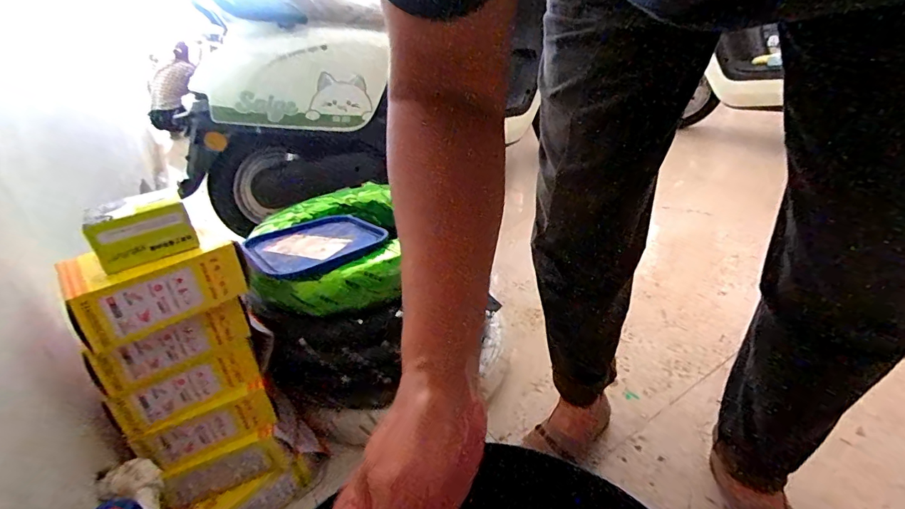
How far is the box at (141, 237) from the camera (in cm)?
52.9
